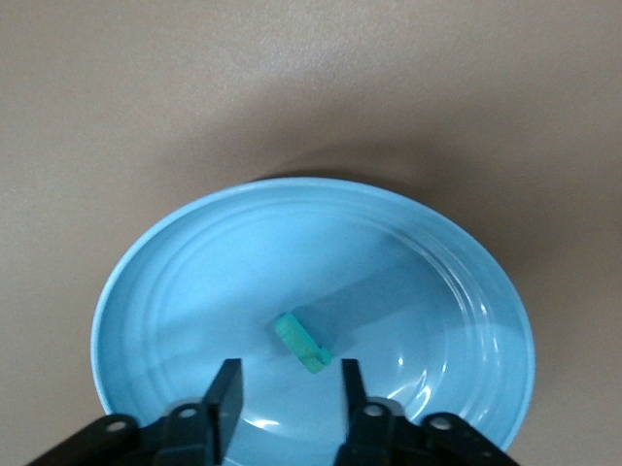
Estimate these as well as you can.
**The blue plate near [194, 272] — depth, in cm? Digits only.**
17.4

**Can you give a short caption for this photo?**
A small teal-green object lies on a light blue plate in front of a black gripper.

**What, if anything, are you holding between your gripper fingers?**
Nothing

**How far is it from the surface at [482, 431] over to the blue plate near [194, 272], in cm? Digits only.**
16.0

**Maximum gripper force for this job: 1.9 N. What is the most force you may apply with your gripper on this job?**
The maximum gripper force is 1.9 N.

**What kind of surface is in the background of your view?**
It is a plain, smooth beige or tan surface.

